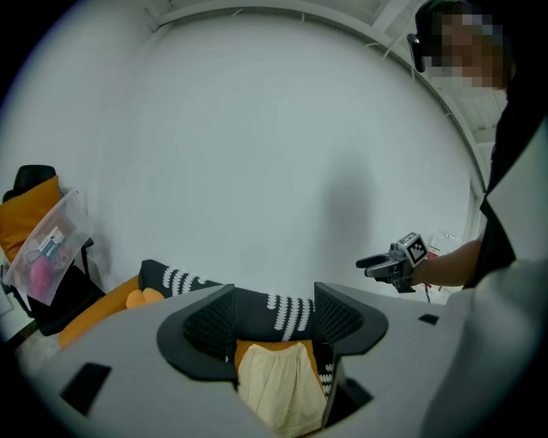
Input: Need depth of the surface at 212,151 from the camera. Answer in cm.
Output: 57.5
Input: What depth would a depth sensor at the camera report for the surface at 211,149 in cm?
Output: 57.3
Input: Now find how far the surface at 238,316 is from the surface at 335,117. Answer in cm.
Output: 122.5
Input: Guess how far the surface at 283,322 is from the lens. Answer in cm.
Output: 62.0
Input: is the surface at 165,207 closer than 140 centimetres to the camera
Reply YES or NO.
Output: YES.
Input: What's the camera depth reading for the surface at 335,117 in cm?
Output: 56.8
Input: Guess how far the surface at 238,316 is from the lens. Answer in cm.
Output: 60.1
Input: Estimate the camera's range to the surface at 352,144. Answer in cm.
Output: 59.3
